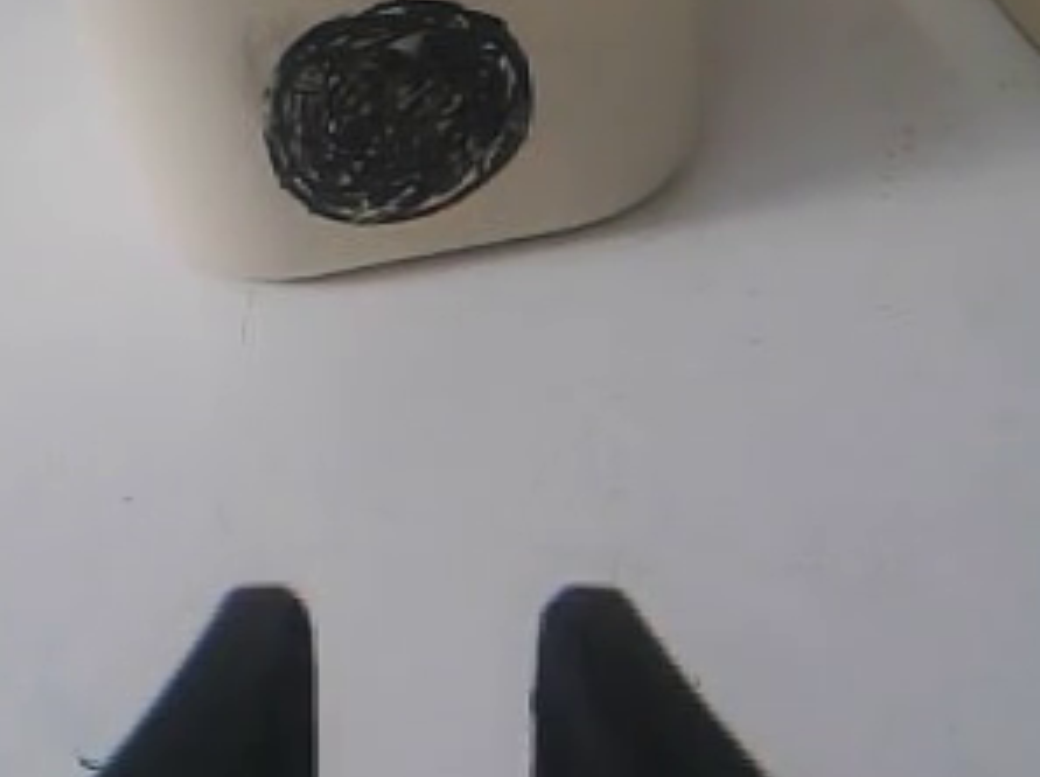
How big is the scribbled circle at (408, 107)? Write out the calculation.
Real size ≈ 6.8 cm
Endpoints: (272, 153), (527, 68)
Size in the image = sqrt((527 - 272)^2 + (153 - 68)^2) = 269 px
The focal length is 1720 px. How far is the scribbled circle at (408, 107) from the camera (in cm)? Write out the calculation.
Distance from the camera = focal length * real size / size in the image = 1720 * 6.8 / 269 = 43.5 cm
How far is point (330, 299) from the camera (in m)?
0.469
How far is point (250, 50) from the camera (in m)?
0.418
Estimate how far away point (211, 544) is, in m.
0.395
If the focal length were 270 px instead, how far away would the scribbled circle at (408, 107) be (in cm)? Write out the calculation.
Distance from the camera = focal length * real size / size in the image = 270 * 6.8 / 269 = 6.8 cm
